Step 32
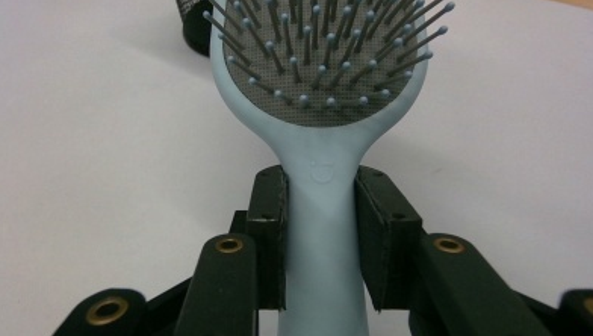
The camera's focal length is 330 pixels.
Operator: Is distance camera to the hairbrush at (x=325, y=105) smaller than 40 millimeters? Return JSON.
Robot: {"estimate": false}
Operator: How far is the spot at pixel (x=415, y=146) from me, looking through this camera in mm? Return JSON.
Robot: {"estimate_mm": 198}
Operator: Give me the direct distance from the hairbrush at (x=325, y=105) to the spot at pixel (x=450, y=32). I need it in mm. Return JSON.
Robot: {"estimate_mm": 224}
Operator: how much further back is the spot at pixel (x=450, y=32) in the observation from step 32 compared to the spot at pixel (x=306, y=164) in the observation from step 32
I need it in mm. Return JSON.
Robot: {"estimate_mm": 173}
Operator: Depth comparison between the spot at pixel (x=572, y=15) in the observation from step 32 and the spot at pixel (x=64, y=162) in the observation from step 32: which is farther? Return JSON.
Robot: {"estimate": "spot at pixel (x=572, y=15) in the observation from step 32"}
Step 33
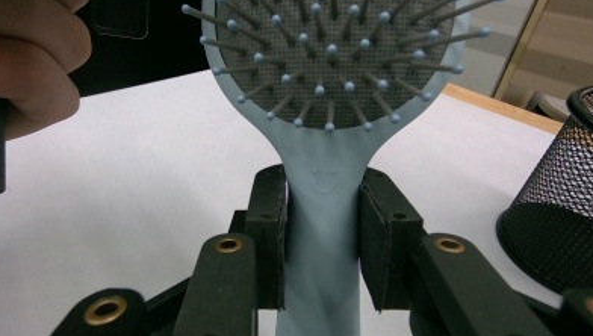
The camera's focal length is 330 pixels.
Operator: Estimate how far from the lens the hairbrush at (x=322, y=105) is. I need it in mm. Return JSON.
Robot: {"estimate_mm": 79}
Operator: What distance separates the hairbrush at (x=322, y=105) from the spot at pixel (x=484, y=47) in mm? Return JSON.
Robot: {"estimate_mm": 1470}
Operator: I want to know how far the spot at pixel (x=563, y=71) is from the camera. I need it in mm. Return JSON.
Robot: {"estimate_mm": 1171}
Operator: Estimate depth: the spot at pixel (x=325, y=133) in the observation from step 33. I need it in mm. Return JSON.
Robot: {"estimate_mm": 81}
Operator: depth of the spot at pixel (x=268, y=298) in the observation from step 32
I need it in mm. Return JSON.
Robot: {"estimate_mm": 75}
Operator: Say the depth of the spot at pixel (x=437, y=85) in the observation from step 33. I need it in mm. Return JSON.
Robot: {"estimate_mm": 76}
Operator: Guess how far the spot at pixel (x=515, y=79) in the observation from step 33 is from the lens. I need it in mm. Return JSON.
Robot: {"estimate_mm": 1282}
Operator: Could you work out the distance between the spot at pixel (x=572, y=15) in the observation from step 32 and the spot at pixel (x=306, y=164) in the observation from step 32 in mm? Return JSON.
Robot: {"estimate_mm": 319}
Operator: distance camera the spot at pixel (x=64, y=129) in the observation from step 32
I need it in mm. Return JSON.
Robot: {"estimate_mm": 199}
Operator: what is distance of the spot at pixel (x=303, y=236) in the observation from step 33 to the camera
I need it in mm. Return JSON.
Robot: {"estimate_mm": 85}
